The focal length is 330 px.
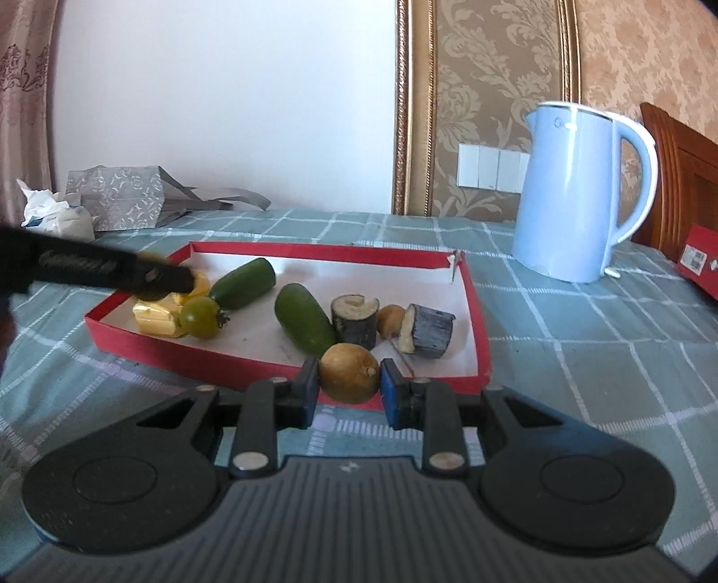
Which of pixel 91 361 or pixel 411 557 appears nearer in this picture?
pixel 411 557

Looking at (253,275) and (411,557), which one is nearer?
(411,557)

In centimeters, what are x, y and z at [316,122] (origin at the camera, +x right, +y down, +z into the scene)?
(-7.5, -38.1, 72.3)

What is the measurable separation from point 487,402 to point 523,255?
40.1 cm

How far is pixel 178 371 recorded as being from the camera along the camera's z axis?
8.37 inches

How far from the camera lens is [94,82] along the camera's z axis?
0.712 m

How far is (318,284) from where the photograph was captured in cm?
34.5

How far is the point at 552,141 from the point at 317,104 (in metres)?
0.544

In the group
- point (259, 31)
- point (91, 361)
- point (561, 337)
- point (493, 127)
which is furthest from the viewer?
point (259, 31)

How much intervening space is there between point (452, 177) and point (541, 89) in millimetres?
294

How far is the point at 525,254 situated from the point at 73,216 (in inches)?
29.79

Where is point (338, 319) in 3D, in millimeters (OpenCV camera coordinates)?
(-7, 25, 237)

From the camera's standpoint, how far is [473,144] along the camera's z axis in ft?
2.000

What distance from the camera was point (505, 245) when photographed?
481mm

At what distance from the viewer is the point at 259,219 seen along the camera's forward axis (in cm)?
58.3

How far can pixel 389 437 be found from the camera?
17.9 centimetres

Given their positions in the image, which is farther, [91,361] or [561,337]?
[561,337]

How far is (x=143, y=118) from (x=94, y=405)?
91.3 centimetres

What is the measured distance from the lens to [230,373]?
197 mm

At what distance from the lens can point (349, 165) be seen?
0.756 meters

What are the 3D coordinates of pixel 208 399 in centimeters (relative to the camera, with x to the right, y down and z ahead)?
(-3.7, 3.0, 7.9)

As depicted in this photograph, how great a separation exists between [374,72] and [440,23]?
20.0 centimetres

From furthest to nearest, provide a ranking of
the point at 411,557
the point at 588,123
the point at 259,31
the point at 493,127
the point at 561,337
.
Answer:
the point at 259,31, the point at 493,127, the point at 588,123, the point at 561,337, the point at 411,557
